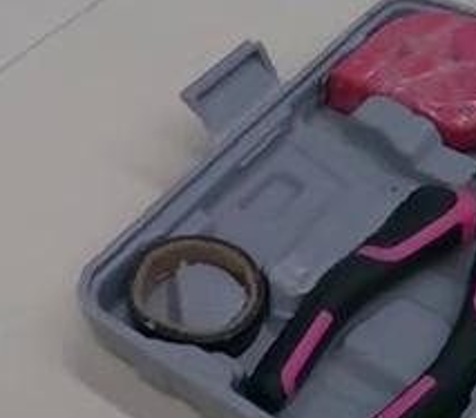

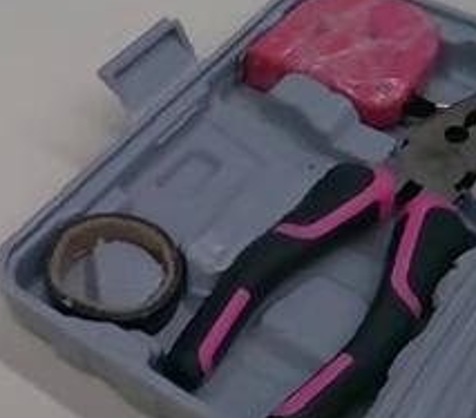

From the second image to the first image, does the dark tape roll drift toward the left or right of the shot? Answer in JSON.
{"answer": "right"}
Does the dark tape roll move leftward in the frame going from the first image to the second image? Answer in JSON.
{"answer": "yes"}
